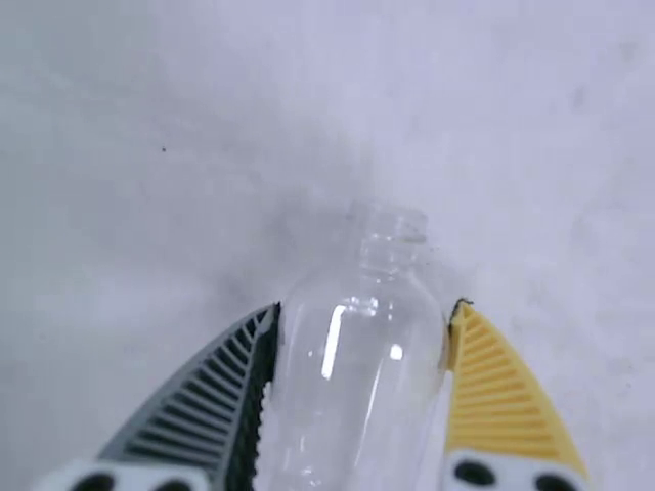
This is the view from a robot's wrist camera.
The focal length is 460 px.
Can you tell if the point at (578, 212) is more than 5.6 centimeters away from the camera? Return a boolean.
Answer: true
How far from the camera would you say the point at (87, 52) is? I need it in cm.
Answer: 12
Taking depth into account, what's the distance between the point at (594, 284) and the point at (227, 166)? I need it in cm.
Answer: 11
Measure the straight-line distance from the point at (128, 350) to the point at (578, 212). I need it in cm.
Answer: 13
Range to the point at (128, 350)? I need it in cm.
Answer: 14
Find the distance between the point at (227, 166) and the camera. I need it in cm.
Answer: 13
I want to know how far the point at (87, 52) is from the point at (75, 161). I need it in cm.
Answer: 3
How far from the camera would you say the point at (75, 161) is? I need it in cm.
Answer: 13
